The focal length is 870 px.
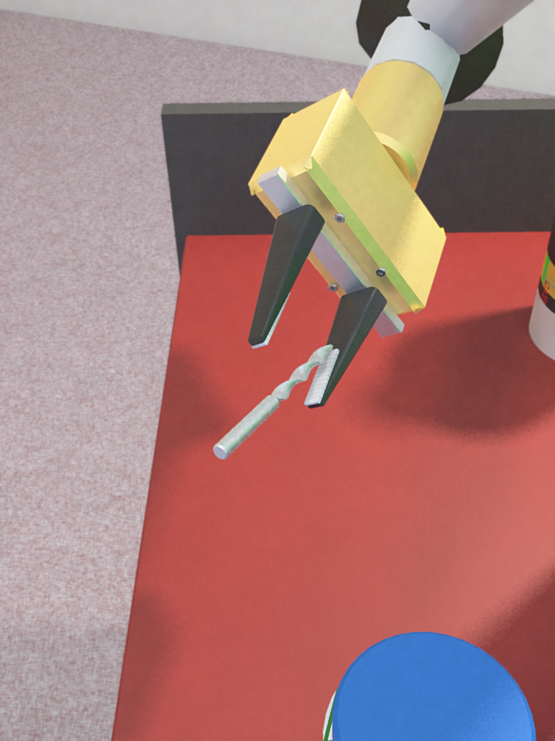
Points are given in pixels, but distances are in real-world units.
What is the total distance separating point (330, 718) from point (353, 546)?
19.0 cm

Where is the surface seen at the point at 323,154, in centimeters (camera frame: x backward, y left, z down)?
(-37.2, -2.0, -9.3)

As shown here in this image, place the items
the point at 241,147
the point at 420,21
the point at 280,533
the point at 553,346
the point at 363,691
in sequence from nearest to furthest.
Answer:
the point at 363,691
the point at 420,21
the point at 280,533
the point at 553,346
the point at 241,147

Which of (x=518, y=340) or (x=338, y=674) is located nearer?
(x=338, y=674)

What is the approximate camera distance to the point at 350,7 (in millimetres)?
3153

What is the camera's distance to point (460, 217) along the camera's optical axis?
2.601 ft

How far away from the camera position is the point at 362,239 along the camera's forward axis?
0.388 meters

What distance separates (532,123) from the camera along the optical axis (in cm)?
72.9

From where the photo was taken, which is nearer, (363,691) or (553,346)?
(363,691)

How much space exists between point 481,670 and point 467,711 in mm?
20

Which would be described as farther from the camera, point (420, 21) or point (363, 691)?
point (420, 21)

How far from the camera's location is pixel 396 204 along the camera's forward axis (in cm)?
41.0

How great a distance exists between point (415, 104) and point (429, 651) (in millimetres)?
262

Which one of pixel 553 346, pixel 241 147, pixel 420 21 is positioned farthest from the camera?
pixel 241 147

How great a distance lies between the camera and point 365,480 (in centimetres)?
59.0

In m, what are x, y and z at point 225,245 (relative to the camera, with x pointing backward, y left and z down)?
(-0.796, 0.048, -0.115)

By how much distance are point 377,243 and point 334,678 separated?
9.79 inches

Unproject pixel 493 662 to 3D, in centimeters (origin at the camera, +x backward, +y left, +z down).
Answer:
(-36.3, -9.1, 12.2)

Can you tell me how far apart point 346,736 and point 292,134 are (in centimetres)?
25.9

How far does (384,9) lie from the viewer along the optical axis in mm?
503

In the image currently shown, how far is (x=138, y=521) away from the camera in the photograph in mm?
1730

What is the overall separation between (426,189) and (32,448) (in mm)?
1331

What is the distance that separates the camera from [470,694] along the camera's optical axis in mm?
353
